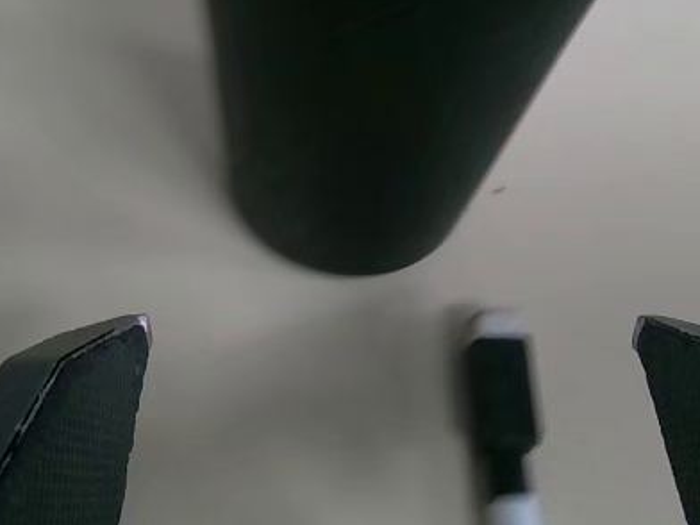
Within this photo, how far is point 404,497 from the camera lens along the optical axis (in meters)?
0.14

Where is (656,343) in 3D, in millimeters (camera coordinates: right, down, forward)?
(42, 11, 99)

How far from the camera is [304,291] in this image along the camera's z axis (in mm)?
161

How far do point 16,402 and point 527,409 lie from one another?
10.6 cm

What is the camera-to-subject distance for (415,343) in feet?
0.52

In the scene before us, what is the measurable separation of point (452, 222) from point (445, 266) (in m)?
0.01

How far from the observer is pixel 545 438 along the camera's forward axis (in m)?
0.15

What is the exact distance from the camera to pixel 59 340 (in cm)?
8.5

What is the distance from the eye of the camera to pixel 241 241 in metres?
0.17

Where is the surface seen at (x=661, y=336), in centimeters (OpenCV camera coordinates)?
(4.2, 1.0, 9.7)

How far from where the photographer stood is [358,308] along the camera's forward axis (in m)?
0.16

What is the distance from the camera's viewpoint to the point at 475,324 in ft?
0.52

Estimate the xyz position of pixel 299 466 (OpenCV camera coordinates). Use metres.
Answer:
(-0.010, 0.040, 0.139)

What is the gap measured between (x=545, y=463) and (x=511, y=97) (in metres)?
0.08

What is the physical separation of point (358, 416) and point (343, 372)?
0.40 inches

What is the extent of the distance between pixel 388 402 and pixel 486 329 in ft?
0.09

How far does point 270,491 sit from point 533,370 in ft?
0.21

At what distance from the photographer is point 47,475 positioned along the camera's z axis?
2.66 inches
